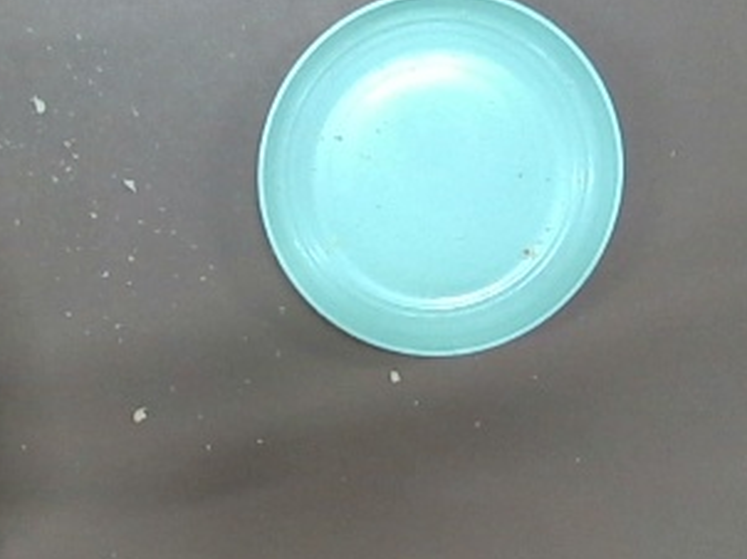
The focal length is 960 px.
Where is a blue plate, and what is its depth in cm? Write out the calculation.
Pixel: (441, 179)
Opposite edges: (260, 171), (622, 171)
Size in the image = 622 - 260 = 362 px
Physical size ≈ 19.8 cm
Distance from the camera = focal length × physical size / size in the image = 960 × 19.8 / 362 = 52.5 cm
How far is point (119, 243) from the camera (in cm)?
54.5
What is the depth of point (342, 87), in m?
0.524
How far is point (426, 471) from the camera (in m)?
0.578
